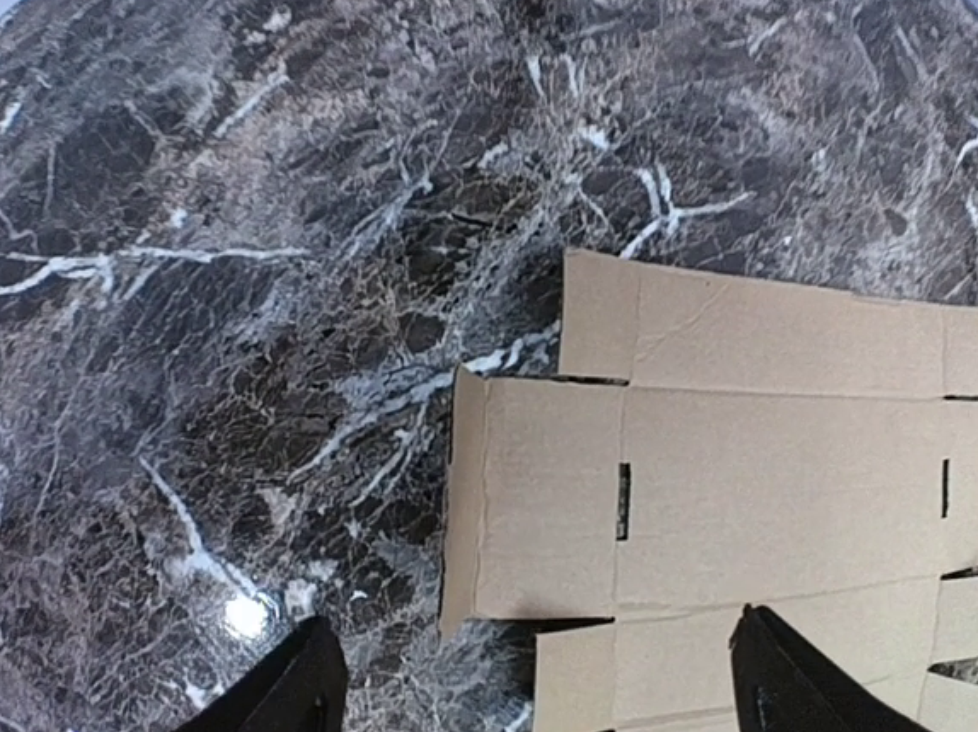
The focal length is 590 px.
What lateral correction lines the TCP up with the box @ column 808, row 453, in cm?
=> It comes to 11.9cm right.
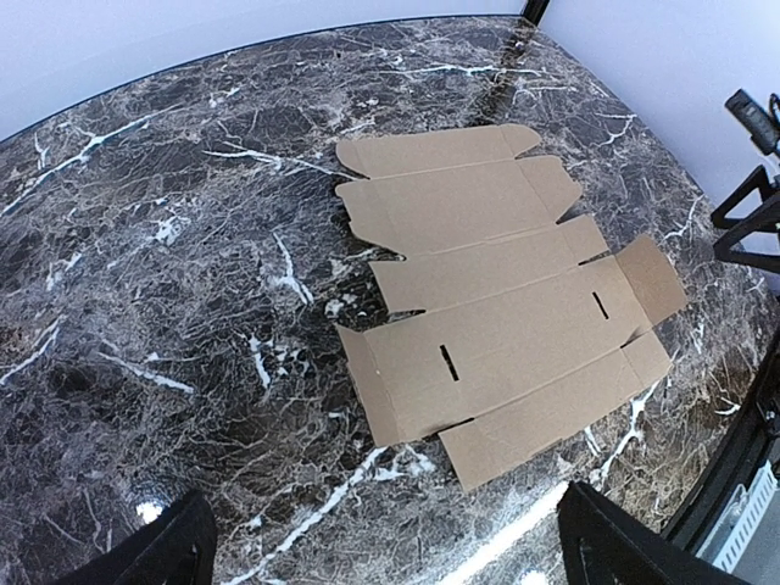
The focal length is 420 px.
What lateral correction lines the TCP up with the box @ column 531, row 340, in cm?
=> It comes to 12.6cm right.
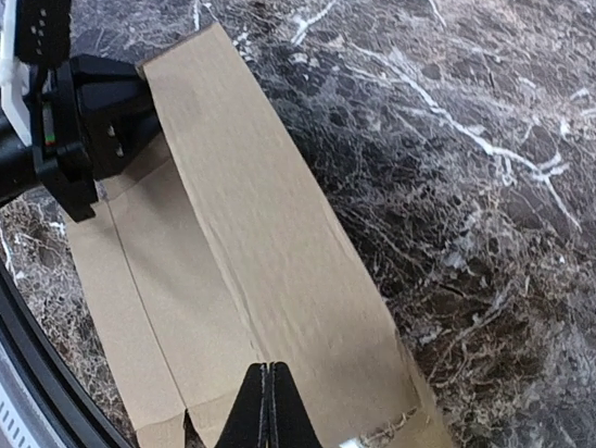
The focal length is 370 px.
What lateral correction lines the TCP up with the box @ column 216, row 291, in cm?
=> It comes to 3.5cm left.
